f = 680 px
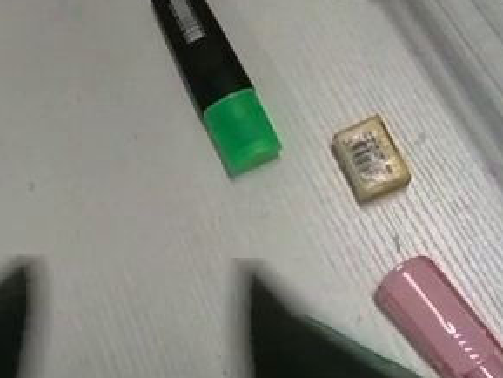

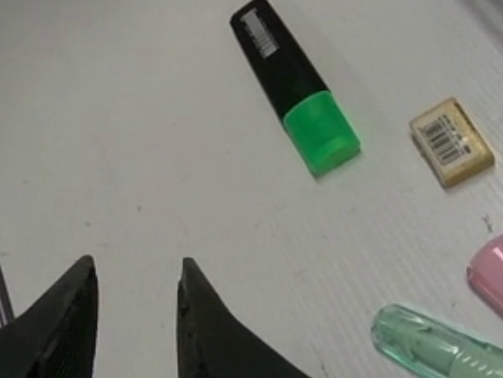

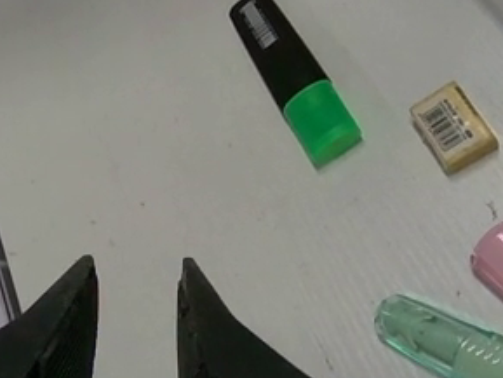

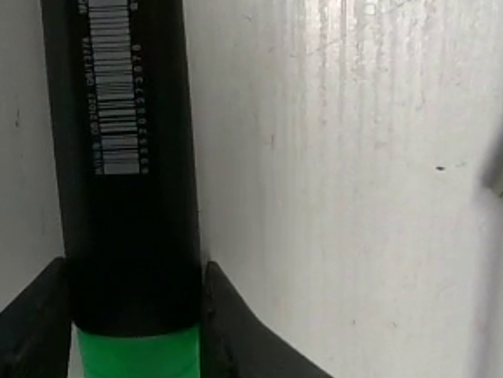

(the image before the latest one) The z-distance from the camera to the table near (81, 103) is 417 millimeters.
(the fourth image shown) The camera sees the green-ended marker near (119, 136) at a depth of 119 millimeters.
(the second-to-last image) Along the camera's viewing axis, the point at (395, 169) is 316 millimeters out.
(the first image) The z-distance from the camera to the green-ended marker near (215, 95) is 318 millimeters.
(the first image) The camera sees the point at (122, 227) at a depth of 323 millimeters.
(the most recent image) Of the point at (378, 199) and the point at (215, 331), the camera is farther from the point at (378, 199).
